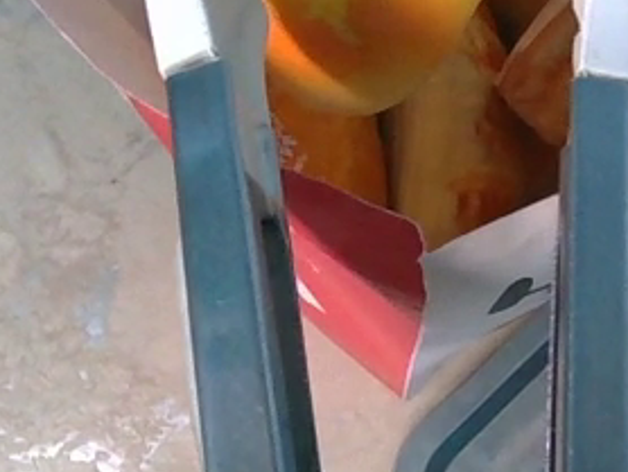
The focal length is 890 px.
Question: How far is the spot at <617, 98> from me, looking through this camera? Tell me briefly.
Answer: The depth is 0.088m.

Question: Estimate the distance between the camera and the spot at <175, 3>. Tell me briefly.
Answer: Approximately 0.096m.

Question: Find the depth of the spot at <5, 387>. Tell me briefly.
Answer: 0.374m.

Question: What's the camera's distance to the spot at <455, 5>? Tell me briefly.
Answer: I'd estimate 0.126m.

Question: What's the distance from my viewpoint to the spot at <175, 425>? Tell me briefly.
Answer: It's roughly 0.365m from the lens.

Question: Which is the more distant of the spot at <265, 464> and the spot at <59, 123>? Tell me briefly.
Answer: The spot at <59, 123> is the more distant one.

